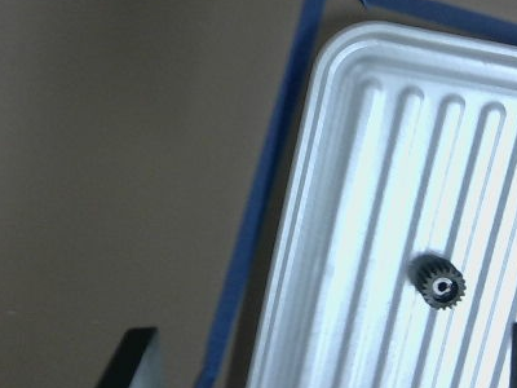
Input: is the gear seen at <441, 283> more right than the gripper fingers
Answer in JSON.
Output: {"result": true}
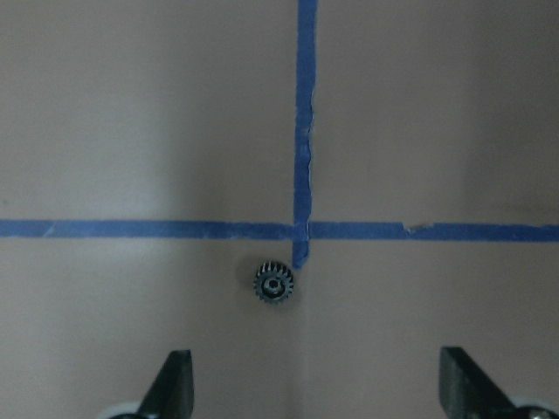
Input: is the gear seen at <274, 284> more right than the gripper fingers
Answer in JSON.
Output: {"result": false}
